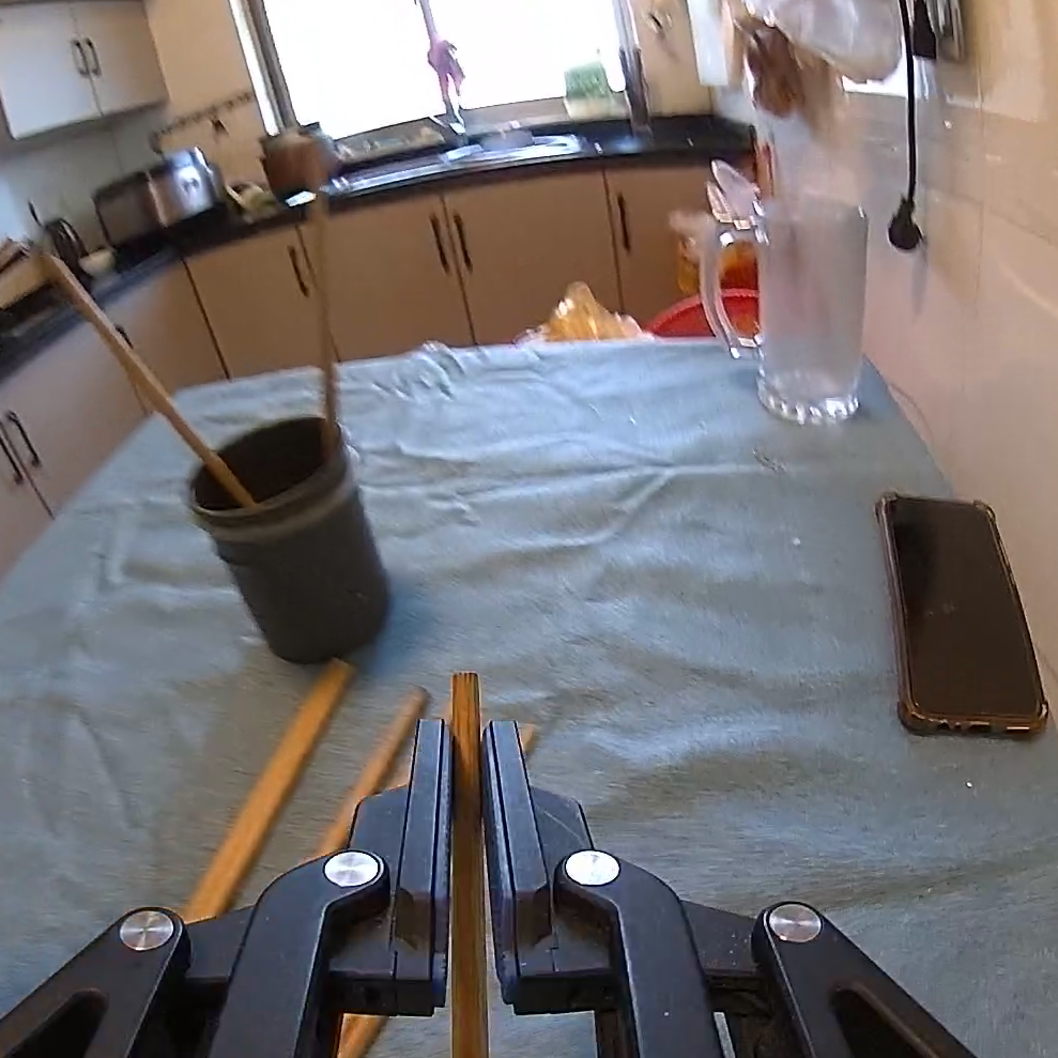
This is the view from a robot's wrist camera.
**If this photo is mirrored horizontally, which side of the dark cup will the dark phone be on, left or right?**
left

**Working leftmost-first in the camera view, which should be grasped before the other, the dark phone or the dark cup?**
the dark cup

